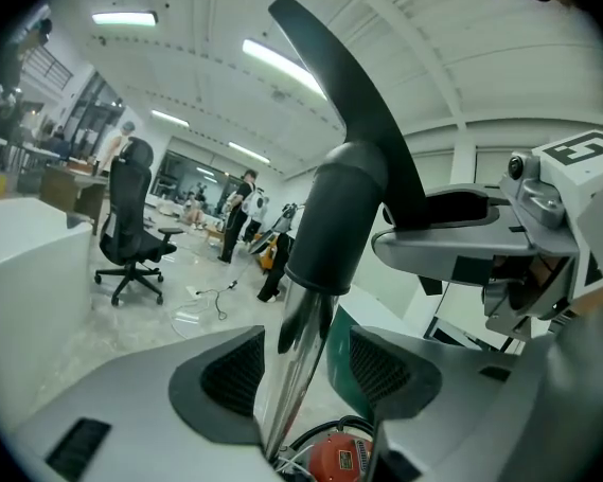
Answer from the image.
**Question:** Guess how far pixel (x=204, y=115) is from the lens. Answer in inches. Leave out the unit.
**Answer:** 123.9

**Question:** Tell me by how much pixel (x=346, y=372) is farther from the camera than the point at (x=290, y=371). Answer in inches. Leave out the unit.
**Answer:** 28.8

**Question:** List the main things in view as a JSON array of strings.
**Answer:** ["gripper fingers", "black-handled object with a shiny metal shaft", "second robotic gripper", "office chair", "people", "ceiling lights", "red object", "cables"]

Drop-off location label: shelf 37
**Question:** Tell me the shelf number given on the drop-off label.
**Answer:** The drop-off label gives shelf 37.

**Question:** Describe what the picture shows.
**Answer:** A robot's gripper is around the shiny metal shaft of a black-topped object in a bright white room, with another gripper at the right and people and an office chair in the background.

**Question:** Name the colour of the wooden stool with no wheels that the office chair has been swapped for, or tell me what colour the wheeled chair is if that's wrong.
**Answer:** No stool swap; the wheeled chair is black.

